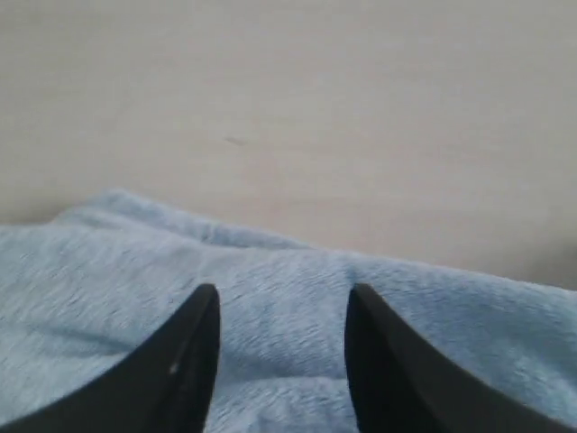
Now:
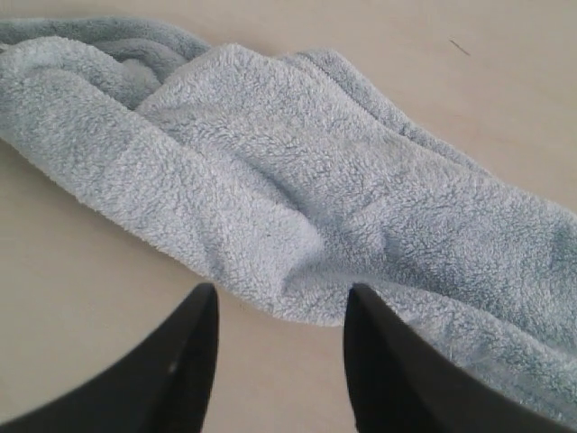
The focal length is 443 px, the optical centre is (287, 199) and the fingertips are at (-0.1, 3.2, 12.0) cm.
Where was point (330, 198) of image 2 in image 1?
[134, 331]
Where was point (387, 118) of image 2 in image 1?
[187, 226]
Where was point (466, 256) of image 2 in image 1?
[285, 330]
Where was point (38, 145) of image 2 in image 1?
out of view
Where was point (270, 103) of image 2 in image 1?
[50, 265]
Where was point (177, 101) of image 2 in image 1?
out of view
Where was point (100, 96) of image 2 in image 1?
out of view
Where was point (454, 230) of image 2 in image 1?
[263, 311]
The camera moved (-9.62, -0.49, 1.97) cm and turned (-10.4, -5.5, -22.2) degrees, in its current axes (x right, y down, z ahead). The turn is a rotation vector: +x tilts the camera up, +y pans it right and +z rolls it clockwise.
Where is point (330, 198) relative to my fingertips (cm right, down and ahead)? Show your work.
Match in image 1: (134, 331)
Lens distortion: small
Corrected for the turn = (134, 331) rotated by (10.4, 5.5, 22.2) degrees = (161, 191)
Disparity in x = 161 - 330 = -169 px
Pixels from centre = 161 - 287 = -126 px
Depth = (focal length * move right - pixels from centre * move ahead) / disparity = (443 * (-9.62) - (-126) * 1.97) / (-169) = (-4261.66 - (-248.22)) / (-169) = -4013.44 / (-169) = 23.7 cm
Right of the camera = (x - centre x) * depth / focal length = (330 - 287) * 23.7 / 443 = 2.3 cm
Down from the camera = (y - centre y) * depth / focal length = (198 - 199) * 23.7 / 443 = -0.1 cm
Offset = (right, down, depth) - fingertips = (2.3, -0.1, 23.7) - (-0.1, 3.2, 12.0) = (2.4, -3.3, 11.7) cm
Between the fingers? no
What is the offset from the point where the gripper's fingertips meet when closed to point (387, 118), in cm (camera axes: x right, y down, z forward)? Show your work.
Match in image 1: (187, 226)
Lens distortion: small
Corrected for the turn = (187, 226) rotated by (10.4, 5.5, 22.2) degrees = (242, 116)
Disparity in x = 242 - 387 = -145 px
Pixels from centre = 242 - 287 = -45 px
Depth = (focal length * move right - pixels from centre * move ahead) / disparity = (443 * (-9.62) - (-45) * 1.97) / (-145) = (-4261.66 - (-88.65)) / (-145) = -4173.01 / (-145) = 28.8 cm
Right of the camera = (x - centre x) * depth / focal length = (387 - 287) * 28.8 / 443 = 6.5 cm
Down from the camera = (y - centre y) * depth / focal length = (118 - 199) * 28.8 / 443 = -5.3 cm
Offset = (right, down, depth) - fingertips = (6.5, -5.3, 28.8) - (-0.1, 3.2, 12.0) = (6.6, -8.5, 16.8) cm
Between the fingers? no
